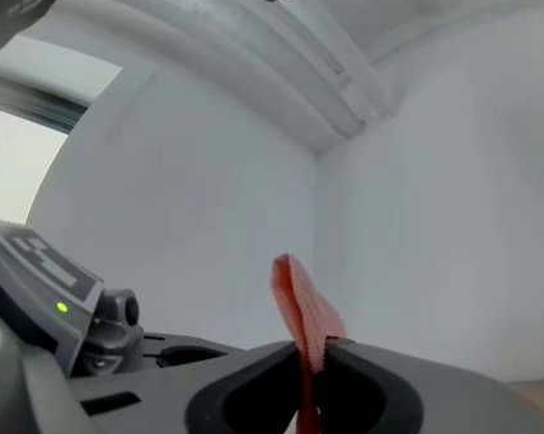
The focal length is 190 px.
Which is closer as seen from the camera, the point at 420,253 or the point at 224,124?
the point at 420,253

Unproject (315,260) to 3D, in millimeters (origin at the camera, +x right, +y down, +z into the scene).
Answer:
(217, 219, 922)

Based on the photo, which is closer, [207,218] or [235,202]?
[207,218]

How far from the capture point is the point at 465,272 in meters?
0.38

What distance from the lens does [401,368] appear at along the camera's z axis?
0.05 m

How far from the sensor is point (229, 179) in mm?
807

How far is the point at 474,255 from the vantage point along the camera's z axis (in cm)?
37.8

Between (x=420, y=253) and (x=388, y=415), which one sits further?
(x=420, y=253)

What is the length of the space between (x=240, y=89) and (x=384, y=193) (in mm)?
851

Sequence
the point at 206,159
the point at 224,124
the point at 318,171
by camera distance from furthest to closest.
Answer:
the point at 318,171 > the point at 224,124 > the point at 206,159

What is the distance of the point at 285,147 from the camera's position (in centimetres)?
108.3

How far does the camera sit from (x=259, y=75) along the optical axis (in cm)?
82.8

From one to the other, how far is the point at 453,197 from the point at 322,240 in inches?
24.31

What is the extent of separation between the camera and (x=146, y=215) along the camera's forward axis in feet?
1.92

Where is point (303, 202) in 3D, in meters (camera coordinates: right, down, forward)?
(0.167, -0.082, 1.037)

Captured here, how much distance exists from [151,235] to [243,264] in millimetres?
335

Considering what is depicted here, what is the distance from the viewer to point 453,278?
41.1cm

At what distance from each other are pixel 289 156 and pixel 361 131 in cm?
44.6

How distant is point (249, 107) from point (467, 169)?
104.1cm

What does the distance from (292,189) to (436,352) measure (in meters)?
0.94

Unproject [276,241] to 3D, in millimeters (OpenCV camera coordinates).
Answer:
(18, 110, 855)

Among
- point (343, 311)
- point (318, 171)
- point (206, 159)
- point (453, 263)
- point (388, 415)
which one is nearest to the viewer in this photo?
point (388, 415)

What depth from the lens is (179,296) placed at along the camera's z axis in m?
0.56
